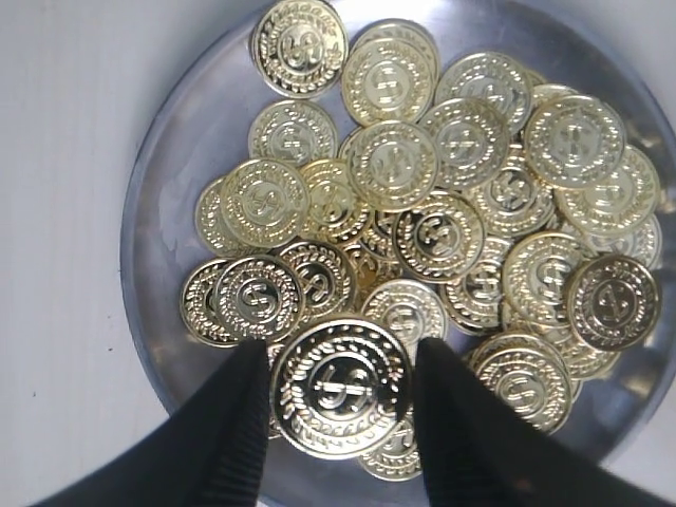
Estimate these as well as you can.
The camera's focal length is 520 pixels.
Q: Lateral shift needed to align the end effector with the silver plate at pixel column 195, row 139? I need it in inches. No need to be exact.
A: Left: 2 in.
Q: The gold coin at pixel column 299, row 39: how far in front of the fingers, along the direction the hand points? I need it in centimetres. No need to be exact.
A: Approx. 10 cm.
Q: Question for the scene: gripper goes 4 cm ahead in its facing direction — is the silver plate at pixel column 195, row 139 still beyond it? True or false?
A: True.
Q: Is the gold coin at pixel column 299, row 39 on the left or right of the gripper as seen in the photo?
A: Left.
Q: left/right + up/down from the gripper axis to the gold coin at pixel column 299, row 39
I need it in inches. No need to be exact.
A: Left: 1 in, then up: 3 in.
